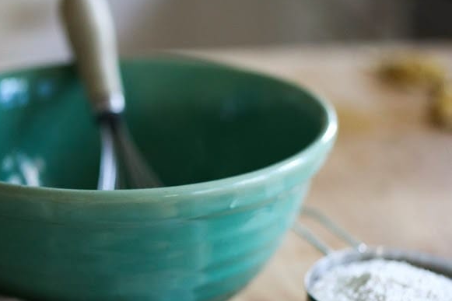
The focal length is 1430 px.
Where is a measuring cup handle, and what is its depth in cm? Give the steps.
Position in the image: (326, 225)
Opposite edges: (295, 222), (366, 247)
Apparent span = sqrt((366 - 295)**2 + (247 - 222)**2) = 75 px
Physical span ~ 4.0 cm
Depth = focal length * physical span / apparent span = 1430 * 4.0 / 75 = 76.3 cm
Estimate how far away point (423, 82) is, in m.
1.034
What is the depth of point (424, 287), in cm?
64.7
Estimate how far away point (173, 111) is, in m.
0.806
